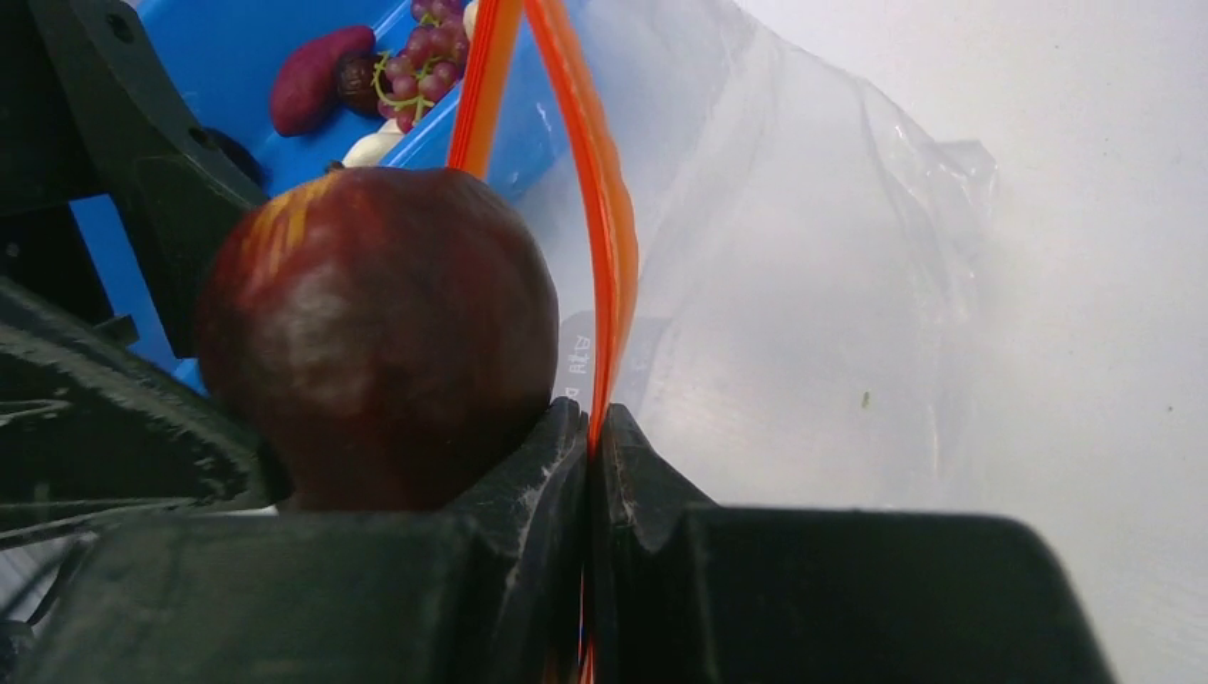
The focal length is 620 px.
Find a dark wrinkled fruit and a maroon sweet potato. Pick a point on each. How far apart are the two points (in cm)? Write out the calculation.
Dark wrinkled fruit: pixel (379, 302), depth ≈ 10.5 cm
Maroon sweet potato: pixel (304, 99), depth ≈ 49.2 cm
Offset across the image ≈ 27.5 cm
Depth offset = 49.2 - 10.5 = 38.7 cm
Distance = sqrt(offset across the image^2 + depth offset^2) = sqrt(27.5^2 + 38.7^2) = 47.5 cm
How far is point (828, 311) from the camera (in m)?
0.350
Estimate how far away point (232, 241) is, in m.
0.113
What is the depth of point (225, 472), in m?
0.112
